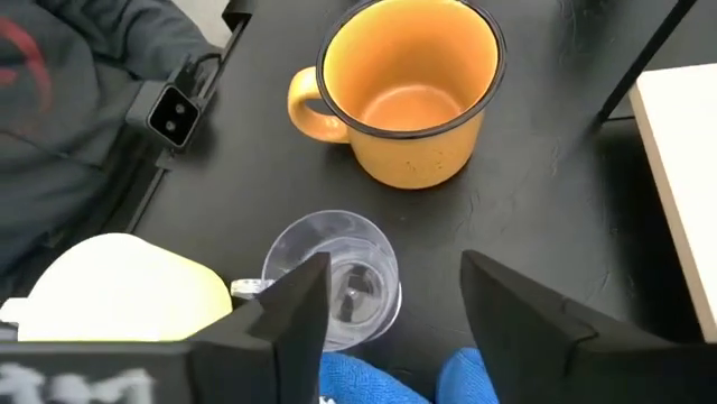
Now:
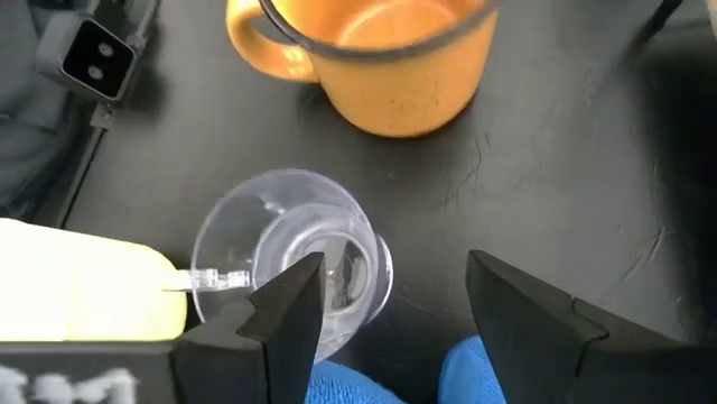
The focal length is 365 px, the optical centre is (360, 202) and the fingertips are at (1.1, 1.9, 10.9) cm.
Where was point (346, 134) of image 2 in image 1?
[368, 184]
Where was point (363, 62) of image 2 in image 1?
[390, 140]
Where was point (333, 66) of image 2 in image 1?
[365, 138]
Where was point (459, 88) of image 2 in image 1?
[457, 157]
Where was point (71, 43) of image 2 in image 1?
[157, 104]
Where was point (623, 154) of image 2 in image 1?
[581, 212]
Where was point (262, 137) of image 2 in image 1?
[298, 182]
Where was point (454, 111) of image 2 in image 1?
[452, 172]
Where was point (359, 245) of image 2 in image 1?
[376, 272]
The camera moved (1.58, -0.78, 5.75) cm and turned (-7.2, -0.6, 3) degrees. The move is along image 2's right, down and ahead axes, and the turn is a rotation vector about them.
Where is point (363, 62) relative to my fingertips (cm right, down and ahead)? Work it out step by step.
Match in image 1: (390, 140)
Lens distortion: small
Without the rotation = (390, 140) rotated by (7.2, 0.6, -3) degrees = (390, 90)
Shift in y = 90 - 62 = 28 px
Pixels from centre = 90 - 202 = -112 px
Depth = (focal length * move down - pixels from centre * move ahead) / shift = (365 * (-0.78) - (-112) * 5.75) / 28 = (-284.7 - (-644)) / 28 = 359.3 / 28 = 12.8 cm
Right of the camera = (x - centre x) * depth / focal length = (363 - 360) * 12.8 / 365 = 0.1 cm
Down from the camera = (y - centre y) * depth / focal length = (62 - 202) * 12.8 / 365 = -4.9 cm
From the fingertips = (right, down, depth) - fingertips = (0.1, -4.9, 12.8) - (1.1, 1.9, 10.9) = (-1.0, -6.8, 1.9) cm
Between the fingers? no
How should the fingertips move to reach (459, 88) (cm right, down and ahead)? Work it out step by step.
Match in image 1: (457, 157)
Lens distortion: small
Without the rotation = (457, 157) rotated by (7.2, 0.6, -3) degrees = (460, 104)
Shift in y = 104 - 88 = 16 px
Pixels from centre = 104 - 202 = -98 px
Depth = (focal length * move down - pixels from centre * move ahead) / shift = (365 * (-0.78) - (-98) * 5.75) / 16 = (-284.7 - (-563.5)) / 16 = 278.8 / 16 = 17.4 cm
Right of the camera = (x - centre x) * depth / focal length = (459 - 360) * 17.4 / 365 = 4.7 cm
Down from the camera = (y - centre y) * depth / focal length = (88 - 202) * 17.4 / 365 = -5.4 cm
From the fingertips = (right, down, depth) - fingertips = (4.7, -5.4, 17.4) - (1.1, 1.9, 10.9) = (3.6, -7.3, 6.5) cm
Between the fingers? no
